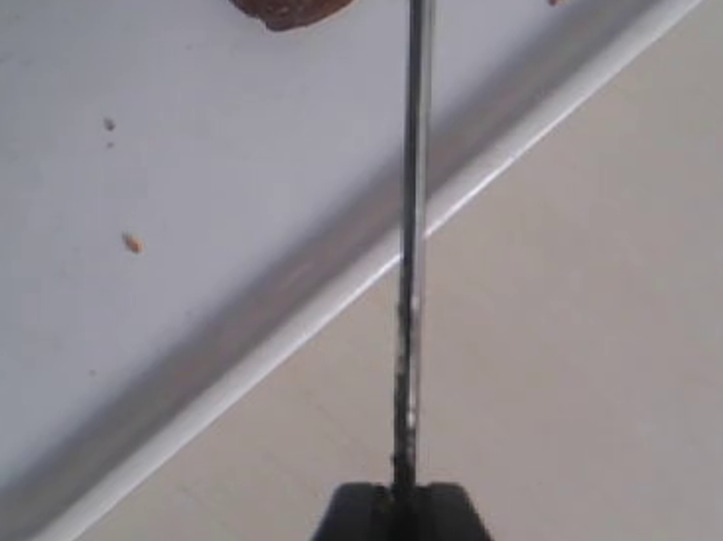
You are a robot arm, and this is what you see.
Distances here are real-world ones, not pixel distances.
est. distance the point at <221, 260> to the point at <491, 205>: 7 centimetres
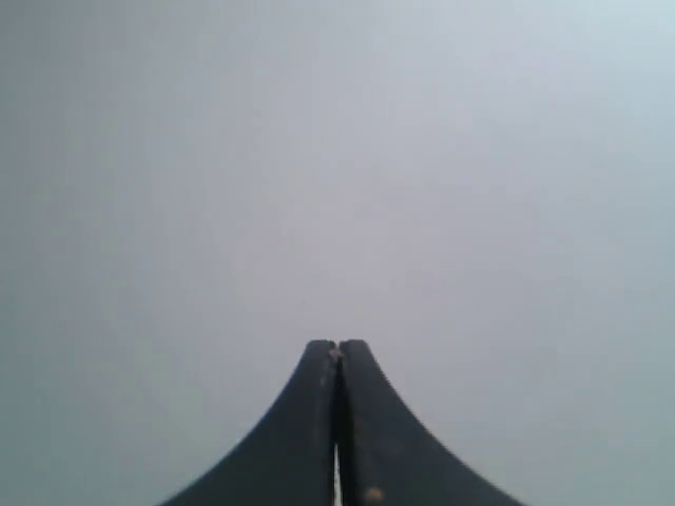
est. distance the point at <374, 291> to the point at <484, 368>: 15 centimetres
